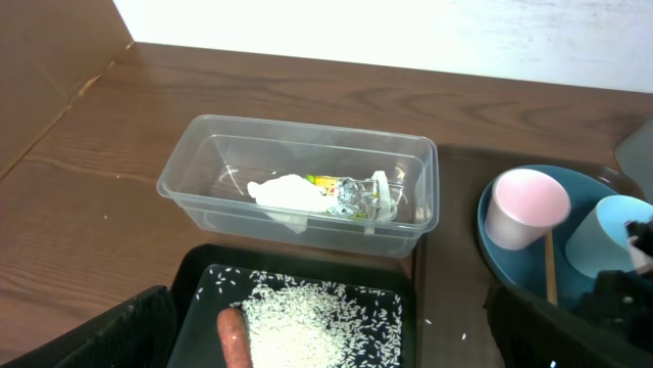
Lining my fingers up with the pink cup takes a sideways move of 223 mm right.
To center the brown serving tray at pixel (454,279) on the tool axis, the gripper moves 153 mm right and 208 mm down.
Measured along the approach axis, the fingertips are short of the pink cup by 248 mm.
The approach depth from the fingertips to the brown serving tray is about 239 mm.
